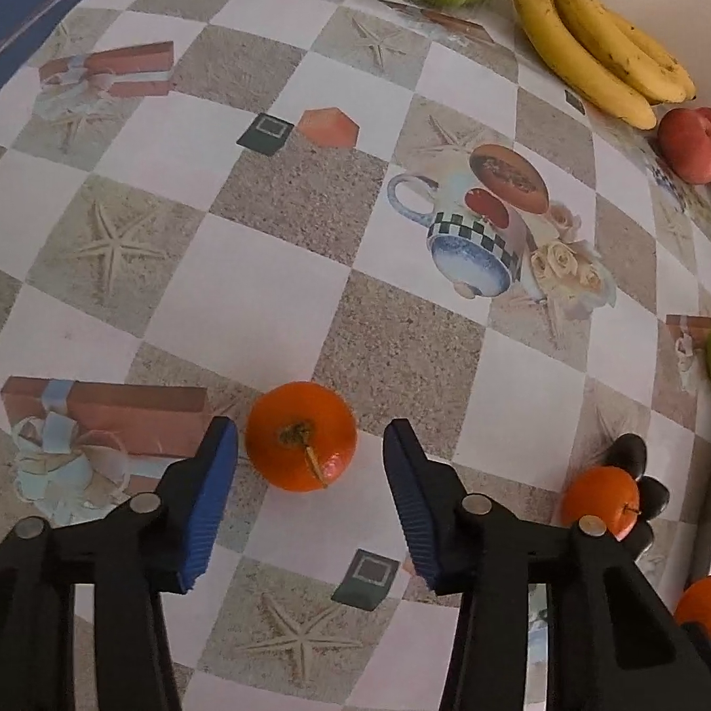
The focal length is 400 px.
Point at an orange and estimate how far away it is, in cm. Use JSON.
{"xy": [301, 434], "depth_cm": 11.5}
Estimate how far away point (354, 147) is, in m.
0.18
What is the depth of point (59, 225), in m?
0.15
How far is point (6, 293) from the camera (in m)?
0.14
